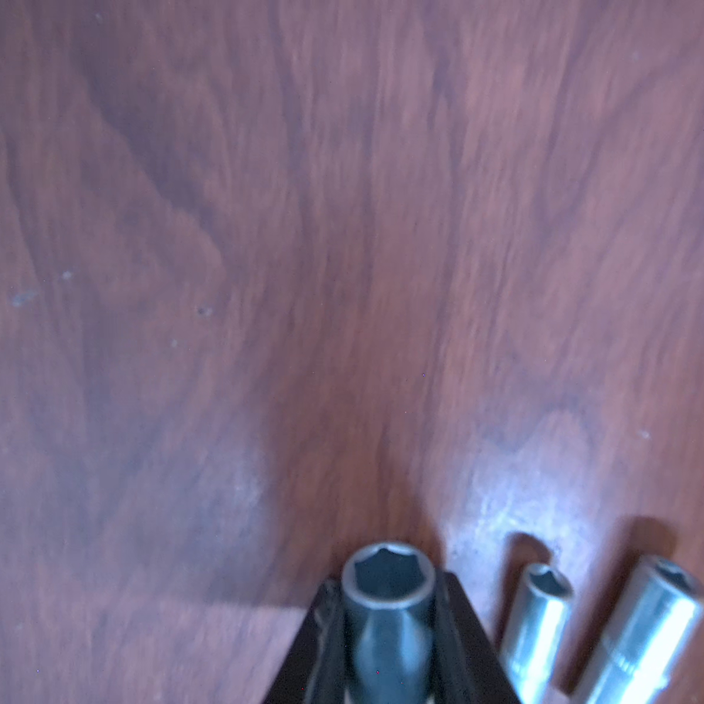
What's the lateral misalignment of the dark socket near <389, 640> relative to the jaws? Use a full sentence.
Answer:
Relative to the jaws, the side-to-side position of the dark socket near <389, 640> is 1 millimetre left.
